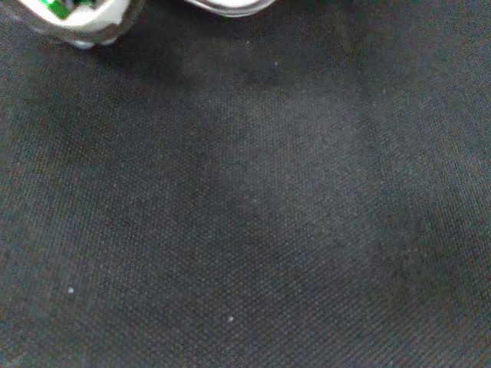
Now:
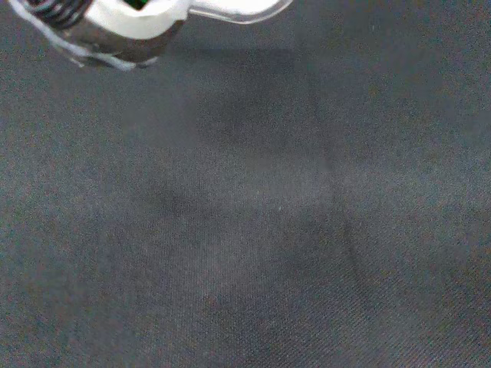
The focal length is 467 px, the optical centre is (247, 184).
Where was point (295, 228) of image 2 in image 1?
[292, 91]
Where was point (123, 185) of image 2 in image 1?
hidden
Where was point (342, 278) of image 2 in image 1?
[352, 156]
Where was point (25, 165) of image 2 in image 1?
out of view
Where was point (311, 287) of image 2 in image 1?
[307, 163]
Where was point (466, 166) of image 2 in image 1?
out of view
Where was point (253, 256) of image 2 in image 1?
[231, 120]
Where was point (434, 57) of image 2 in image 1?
out of view
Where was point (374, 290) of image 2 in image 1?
[395, 174]
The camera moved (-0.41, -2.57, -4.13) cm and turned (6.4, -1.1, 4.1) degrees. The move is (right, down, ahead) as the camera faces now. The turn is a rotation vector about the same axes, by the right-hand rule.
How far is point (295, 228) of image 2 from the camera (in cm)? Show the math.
In image 1: (292, 91)
Lens distortion: small
With the camera's turn undone = (292, 91) rotated by (-6.4, 1.1, -4.1) degrees = (295, 141)
Disparity in y = 141 - 228 = -87 px
Pixels from centre = 141 - 184 = -43 px
Depth = (focal length * move down - pixels from centre * move ahead) / disparity = (467 * (-2.57) - (-43) * (-4.13)) / (-87) = (-1200.19 - 177.59) / (-87) = -1377.78 / (-87) = 15.8 cm
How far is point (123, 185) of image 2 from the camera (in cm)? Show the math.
In image 1: hidden, so can't triangulate
Depth by eye ≈ 16.8 cm
